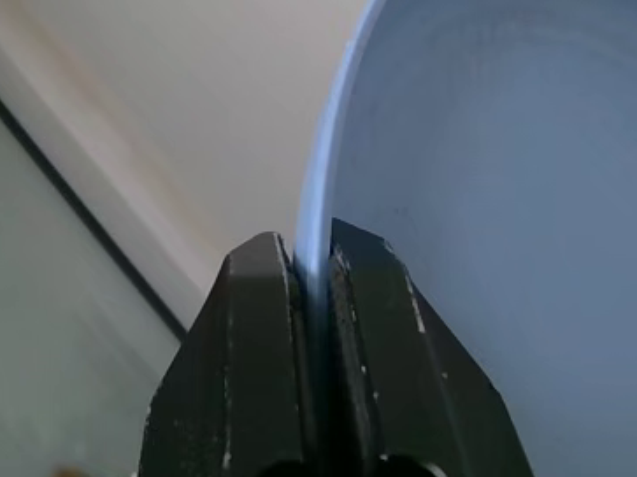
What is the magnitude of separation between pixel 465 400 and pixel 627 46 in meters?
0.135

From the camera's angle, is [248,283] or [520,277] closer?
[248,283]

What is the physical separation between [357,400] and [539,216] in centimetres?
9.3

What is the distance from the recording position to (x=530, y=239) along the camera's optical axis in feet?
0.475

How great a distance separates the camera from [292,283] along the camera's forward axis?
0.258ft

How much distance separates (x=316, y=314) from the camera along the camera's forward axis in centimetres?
8.0

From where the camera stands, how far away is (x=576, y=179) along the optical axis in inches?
6.20

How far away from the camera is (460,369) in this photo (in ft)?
0.235

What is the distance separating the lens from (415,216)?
0.426 ft

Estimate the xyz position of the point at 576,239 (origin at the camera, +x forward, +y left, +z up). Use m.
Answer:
(0.152, -0.053, 0.000)

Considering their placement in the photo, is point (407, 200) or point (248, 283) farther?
point (407, 200)

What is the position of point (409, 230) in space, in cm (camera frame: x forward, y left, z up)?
(12.8, -1.6, 0.2)

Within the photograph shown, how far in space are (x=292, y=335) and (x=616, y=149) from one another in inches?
4.87

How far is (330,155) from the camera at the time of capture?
0.297ft

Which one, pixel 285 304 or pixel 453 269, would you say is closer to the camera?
pixel 285 304

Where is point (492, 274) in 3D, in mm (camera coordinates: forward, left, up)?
(137, -32, -7)

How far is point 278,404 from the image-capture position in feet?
0.207

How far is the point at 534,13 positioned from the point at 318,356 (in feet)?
0.360

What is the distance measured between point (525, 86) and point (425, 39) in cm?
3.3

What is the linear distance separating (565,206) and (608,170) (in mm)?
19

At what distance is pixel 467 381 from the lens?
71 millimetres
